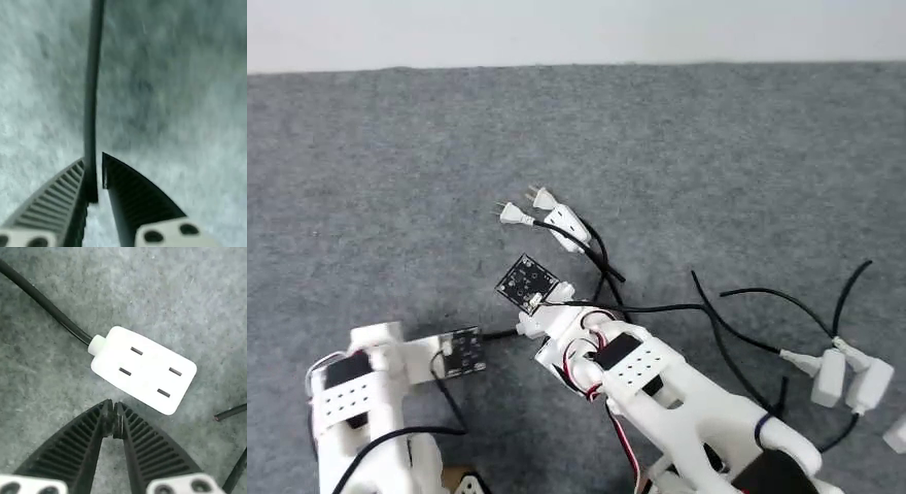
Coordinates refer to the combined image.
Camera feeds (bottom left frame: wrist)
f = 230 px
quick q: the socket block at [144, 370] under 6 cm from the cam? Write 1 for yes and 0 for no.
0

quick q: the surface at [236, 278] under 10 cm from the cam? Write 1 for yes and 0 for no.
0

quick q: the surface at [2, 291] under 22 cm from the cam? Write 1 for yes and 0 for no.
1

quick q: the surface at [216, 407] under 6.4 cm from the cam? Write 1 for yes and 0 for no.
0

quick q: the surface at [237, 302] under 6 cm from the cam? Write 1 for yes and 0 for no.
0

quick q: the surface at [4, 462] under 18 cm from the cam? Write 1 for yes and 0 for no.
1

